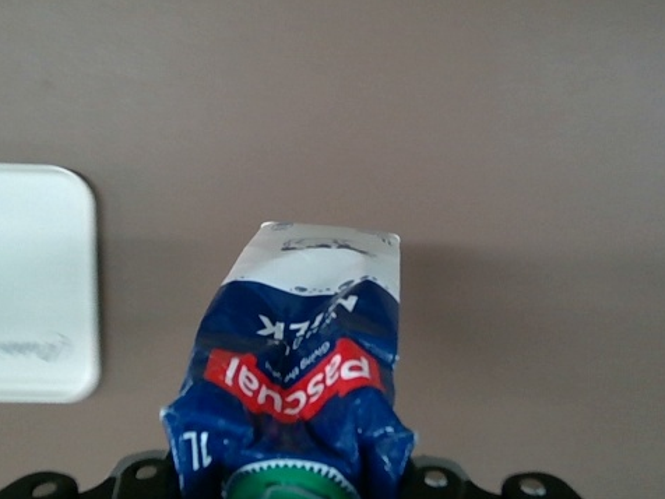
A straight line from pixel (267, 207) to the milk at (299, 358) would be 37.0 centimeters long.
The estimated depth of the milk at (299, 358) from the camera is 13.1 centimeters.
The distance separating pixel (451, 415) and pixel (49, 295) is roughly 40.0 centimeters.
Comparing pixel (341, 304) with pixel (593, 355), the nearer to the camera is pixel (341, 304).
